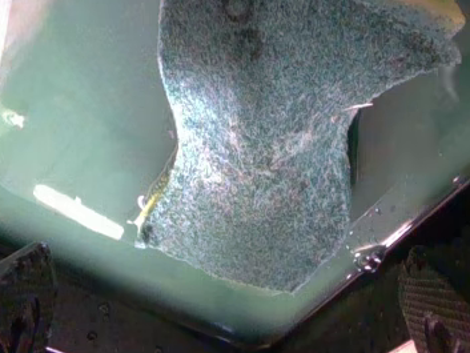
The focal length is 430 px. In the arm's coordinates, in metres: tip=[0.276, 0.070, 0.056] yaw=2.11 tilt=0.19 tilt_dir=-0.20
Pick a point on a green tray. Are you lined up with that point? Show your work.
Green tray: at (67, 75)
Where the gripper would land: (238, 176)
Error right in the image ≈ -0.064 m
Error up in the image ≈ 0.008 m
Image right, in the arm's axes = (cos(yaw), sin(yaw)) = (cos(2.11), sin(2.11)) = (-0.513, 0.858)
Image up, in the arm's axes = (-sin(yaw), cos(yaw)) = (-0.858, -0.513)
Move = error right * image right + error up * image up = -0.064 * (-0.513, 0.858) + 0.008 * (-0.858, -0.513) = (0.026, -0.059) m
Goal = tip + move = (0.276, 0.070) + (0.026, -0.059) = (0.302, 0.011) m
Distance to move = sqrt(0.026^2 + (-0.059)^2) = 0.064 m
Lined up (within 0.02 m)? 0.064 >= 0.02, so no
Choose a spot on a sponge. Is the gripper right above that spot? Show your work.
Sponge: at (265, 115)
Where the gripper would land: (238, 176)
Error right in the image ≈ 0.006 m
Error up in the image ≈ 0.022 m
Image right, in the arm's axes = (cos(yaw), sin(yaw)) = (cos(2.11), sin(2.11)) = (-0.513, 0.858)
Image up, in the arm's axes = (-sin(yaw), cos(yaw)) = (-0.858, -0.513)
Move = error right * image right + error up * image up = 0.006 * (-0.513, 0.858) + 0.022 * (-0.858, -0.513) = (-0.022, -0.006) m
Goal = tip + move = (0.276, 0.070) + (-0.022, -0.006) = (0.254, 0.064) m
Distance to move = sqrt((-0.022)^2 + (-0.006)^2) = 0.023 m
Lined up (within 0.02 m)? 0.023 >= 0.02, so no
